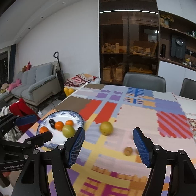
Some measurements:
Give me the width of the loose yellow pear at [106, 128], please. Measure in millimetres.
The span of the loose yellow pear at [106, 128] from edge to edge is 46 millimetres.
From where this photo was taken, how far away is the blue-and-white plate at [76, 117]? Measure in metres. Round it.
Relative to the camera, the blue-and-white plate at [76, 117] sits at a depth of 0.39 metres.
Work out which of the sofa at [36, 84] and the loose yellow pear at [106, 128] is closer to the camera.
Of the sofa at [36, 84] and the loose yellow pear at [106, 128], the camera is closer to the loose yellow pear.
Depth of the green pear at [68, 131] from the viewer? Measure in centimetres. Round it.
In camera coordinates, the green pear at [68, 131] has a depth of 28 centimetres.
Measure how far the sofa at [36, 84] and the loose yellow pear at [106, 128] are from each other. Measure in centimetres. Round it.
Measured in 3D, the distance from the sofa at [36, 84] to the loose yellow pear at [106, 128] is 178 centimetres.
